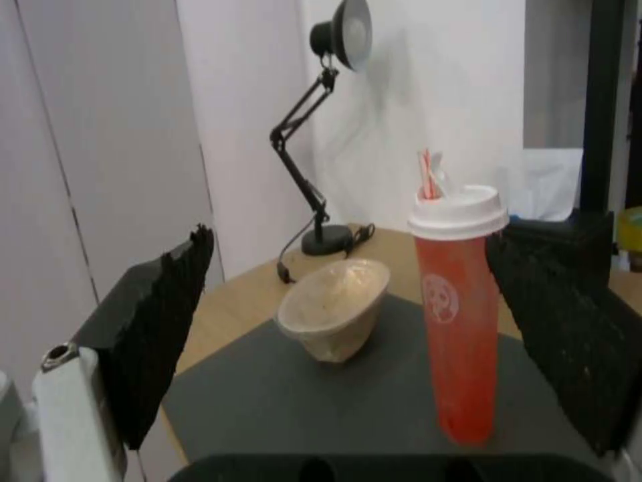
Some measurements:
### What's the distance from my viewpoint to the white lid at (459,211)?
About 27.8 cm.

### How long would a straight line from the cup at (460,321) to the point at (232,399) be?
About 31.7 cm.

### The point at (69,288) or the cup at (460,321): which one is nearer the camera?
The cup at (460,321).

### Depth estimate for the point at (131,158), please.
About 101.5 cm.

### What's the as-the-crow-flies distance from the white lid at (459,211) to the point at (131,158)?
About 103.6 cm.

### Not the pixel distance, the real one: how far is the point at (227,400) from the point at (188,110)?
About 86.4 cm.

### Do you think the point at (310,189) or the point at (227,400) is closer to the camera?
The point at (227,400).

